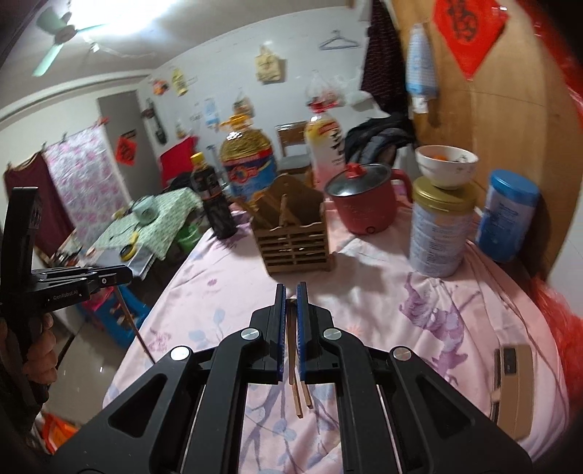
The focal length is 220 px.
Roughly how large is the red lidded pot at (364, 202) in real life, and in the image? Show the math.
Physical span ~ 16.9 cm
Opposite edges: (355, 163), (366, 234)
Span in pixels = sqrt((366 - 355)**2 + (234 - 163)**2) = 72 px
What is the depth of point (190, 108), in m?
2.388
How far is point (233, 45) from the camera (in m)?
1.874
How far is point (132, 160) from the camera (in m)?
2.304
